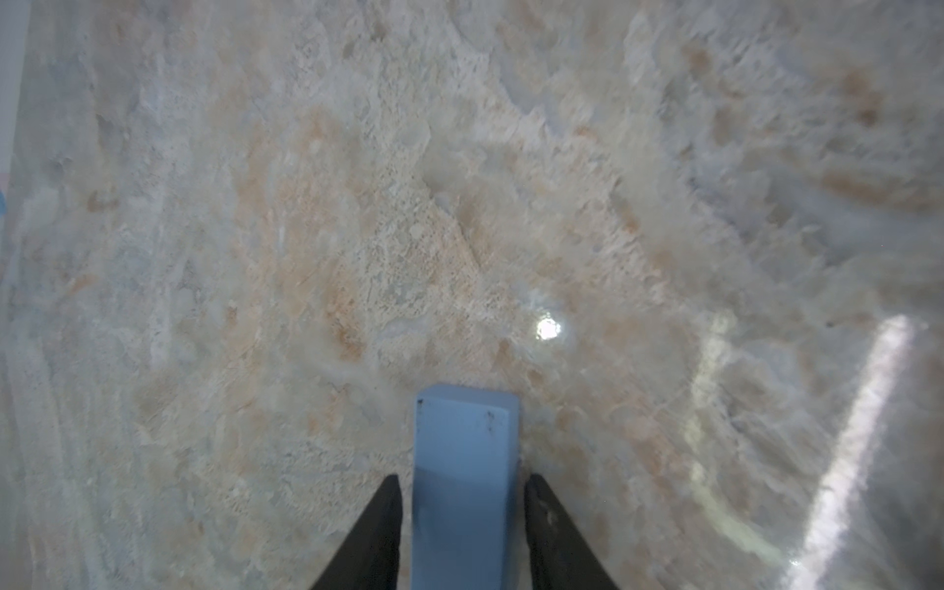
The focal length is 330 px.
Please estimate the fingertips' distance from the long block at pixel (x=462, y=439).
about 1.6 cm
